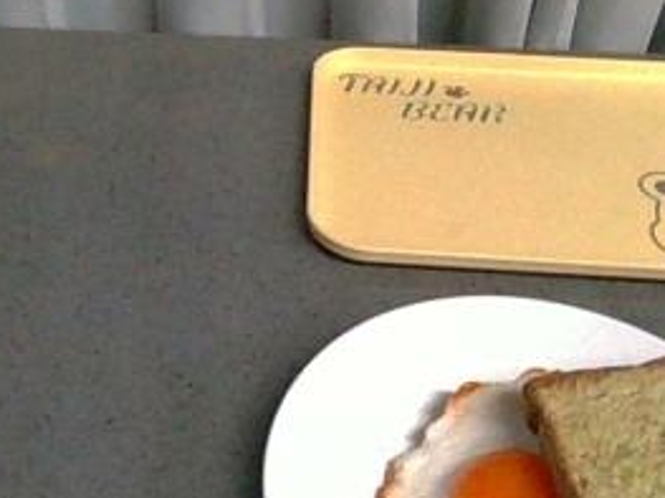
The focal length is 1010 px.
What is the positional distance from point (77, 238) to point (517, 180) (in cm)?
24.9

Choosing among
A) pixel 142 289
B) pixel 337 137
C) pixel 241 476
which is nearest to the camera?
pixel 241 476

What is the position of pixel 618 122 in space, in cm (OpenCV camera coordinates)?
(17.8, -8.0, 64.5)

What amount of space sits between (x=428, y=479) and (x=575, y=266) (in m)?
0.169

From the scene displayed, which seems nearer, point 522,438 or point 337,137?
point 522,438

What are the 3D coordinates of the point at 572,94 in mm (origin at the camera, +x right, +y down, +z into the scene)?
(157, -102, 674)

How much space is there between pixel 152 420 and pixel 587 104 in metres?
0.380

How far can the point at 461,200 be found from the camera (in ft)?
1.856

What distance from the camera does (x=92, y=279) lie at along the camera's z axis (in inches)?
19.46

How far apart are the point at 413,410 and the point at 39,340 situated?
0.563 feet

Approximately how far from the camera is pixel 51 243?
516mm

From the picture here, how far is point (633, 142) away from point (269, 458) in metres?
0.352

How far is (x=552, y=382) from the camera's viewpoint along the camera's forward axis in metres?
0.392

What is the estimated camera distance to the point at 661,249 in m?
0.542

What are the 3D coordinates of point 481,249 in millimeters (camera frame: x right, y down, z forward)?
(76, -1, 529)

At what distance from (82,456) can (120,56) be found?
0.378 meters

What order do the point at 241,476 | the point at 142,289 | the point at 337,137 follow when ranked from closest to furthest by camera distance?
the point at 241,476, the point at 142,289, the point at 337,137

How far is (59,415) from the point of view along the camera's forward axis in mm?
420

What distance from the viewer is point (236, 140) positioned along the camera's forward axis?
0.612 m

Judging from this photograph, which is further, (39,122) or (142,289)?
(39,122)

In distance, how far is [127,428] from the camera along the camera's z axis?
1.369ft

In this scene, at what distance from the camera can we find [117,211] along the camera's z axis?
0.542 metres

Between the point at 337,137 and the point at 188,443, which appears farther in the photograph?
the point at 337,137
